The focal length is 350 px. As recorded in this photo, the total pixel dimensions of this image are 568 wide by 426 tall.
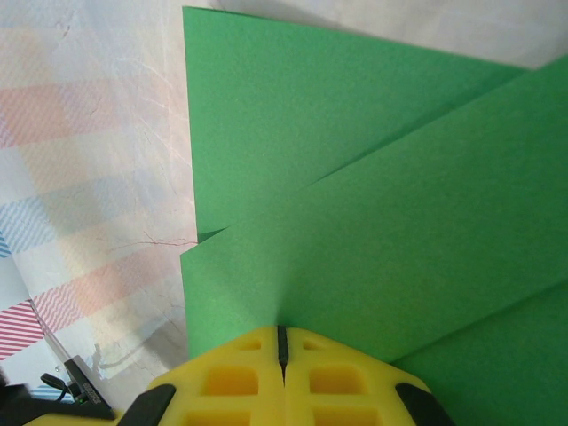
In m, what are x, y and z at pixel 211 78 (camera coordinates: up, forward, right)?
(0.031, 0.079, -0.015)

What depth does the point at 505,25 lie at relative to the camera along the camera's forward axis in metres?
0.041

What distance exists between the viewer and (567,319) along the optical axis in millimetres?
47

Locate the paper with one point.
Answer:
[355,222]

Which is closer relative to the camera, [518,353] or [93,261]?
[518,353]

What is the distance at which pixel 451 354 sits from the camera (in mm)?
61

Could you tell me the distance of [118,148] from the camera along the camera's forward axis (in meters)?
0.127

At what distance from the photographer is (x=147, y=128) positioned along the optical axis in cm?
10.7

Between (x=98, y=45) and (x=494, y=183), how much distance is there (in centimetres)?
11.8

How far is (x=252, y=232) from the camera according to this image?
0.088 meters

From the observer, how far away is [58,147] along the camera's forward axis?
0.177 m

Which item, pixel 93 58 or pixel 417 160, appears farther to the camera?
pixel 93 58

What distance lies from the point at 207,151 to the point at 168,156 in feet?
0.069

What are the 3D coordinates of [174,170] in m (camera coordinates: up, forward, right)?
(0.013, 0.105, -0.032)

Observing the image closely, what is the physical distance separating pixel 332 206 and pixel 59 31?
125mm

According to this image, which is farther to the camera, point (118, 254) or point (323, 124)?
point (118, 254)

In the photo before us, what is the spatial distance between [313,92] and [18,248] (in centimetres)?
51.8

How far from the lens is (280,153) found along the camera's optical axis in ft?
0.238
